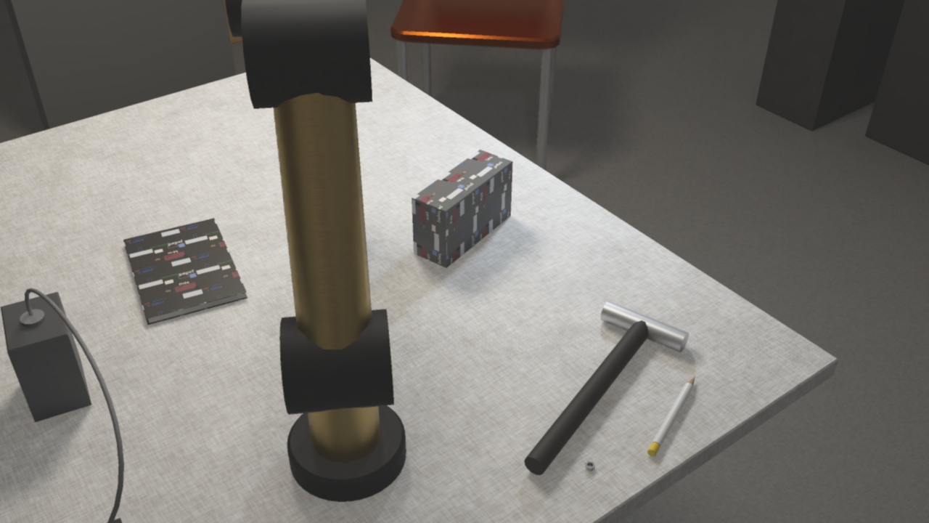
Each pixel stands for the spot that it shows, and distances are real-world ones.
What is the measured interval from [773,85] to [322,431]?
2.410m

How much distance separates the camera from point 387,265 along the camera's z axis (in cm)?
130.9

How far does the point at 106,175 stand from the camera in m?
1.499

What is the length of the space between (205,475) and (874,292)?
1.803 metres

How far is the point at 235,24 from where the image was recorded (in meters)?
1.014

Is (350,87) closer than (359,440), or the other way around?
(350,87)

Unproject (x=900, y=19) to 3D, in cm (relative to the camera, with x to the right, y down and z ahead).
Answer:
(123.9, -68.6, 265.2)

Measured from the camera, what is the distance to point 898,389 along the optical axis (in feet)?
6.583

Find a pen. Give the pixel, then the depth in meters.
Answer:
(670, 418), 1.063 meters

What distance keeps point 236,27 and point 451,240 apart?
0.419 metres

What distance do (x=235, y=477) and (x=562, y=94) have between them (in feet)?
7.588

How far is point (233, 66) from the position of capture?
300.9 cm

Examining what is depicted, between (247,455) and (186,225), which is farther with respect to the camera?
(186,225)

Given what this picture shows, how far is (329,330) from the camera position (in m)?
0.891

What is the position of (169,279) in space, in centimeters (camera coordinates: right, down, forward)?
(-40.0, 2.4, 126.6)

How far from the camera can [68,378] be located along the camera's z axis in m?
1.057

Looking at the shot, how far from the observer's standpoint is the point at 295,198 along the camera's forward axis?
33.47 inches

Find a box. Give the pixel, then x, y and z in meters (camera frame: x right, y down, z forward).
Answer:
(461, 208), at (-0.003, -0.073, 1.278)

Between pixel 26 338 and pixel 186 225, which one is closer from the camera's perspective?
pixel 26 338
